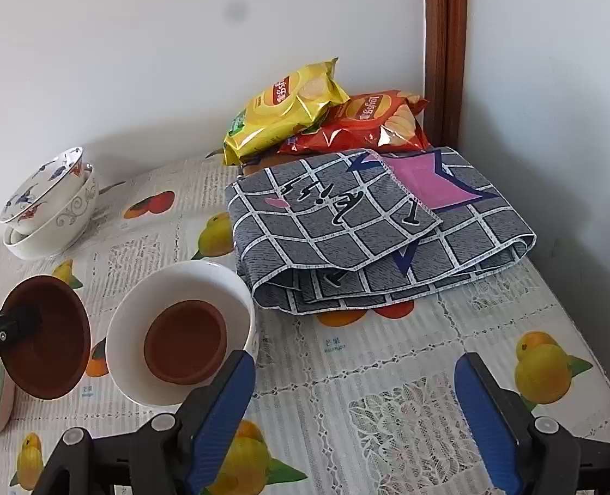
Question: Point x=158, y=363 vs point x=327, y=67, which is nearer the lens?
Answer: point x=158, y=363

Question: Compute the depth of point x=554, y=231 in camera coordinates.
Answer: 365 mm

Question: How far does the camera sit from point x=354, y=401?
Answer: 218 mm

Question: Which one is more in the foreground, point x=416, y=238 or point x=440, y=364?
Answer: point x=440, y=364

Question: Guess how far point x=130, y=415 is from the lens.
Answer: 233 mm

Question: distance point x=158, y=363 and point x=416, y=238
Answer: 233 mm

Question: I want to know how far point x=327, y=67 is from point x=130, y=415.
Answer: 445 mm

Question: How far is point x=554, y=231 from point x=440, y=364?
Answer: 297 mm

